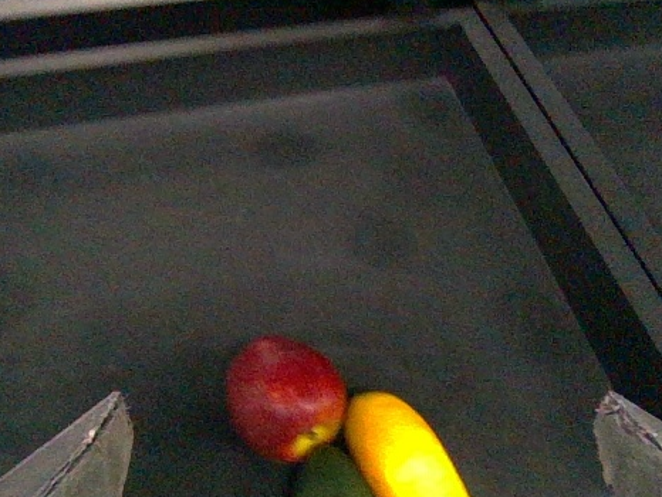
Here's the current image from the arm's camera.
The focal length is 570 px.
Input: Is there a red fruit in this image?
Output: yes
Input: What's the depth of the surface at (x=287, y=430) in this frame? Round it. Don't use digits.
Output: thirty-six centimetres
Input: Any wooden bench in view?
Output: no
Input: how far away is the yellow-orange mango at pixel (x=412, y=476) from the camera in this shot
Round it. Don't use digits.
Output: thirty-five centimetres
